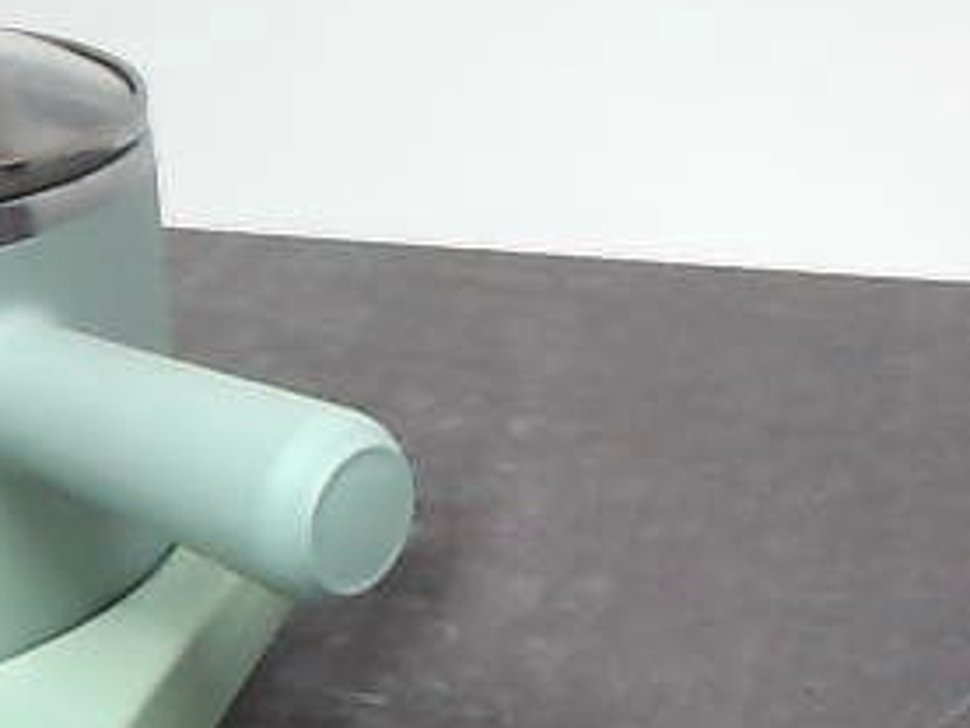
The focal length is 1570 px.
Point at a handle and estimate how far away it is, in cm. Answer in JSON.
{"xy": [278, 484], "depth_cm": 24.0}
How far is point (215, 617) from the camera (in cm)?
32.8
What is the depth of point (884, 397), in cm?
59.6
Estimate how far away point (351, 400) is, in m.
0.574
